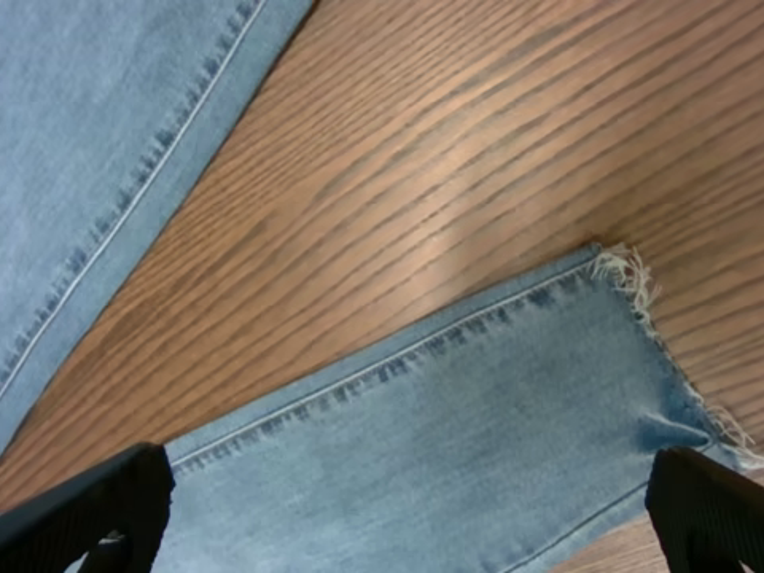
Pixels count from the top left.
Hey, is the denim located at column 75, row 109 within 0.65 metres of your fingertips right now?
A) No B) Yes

B

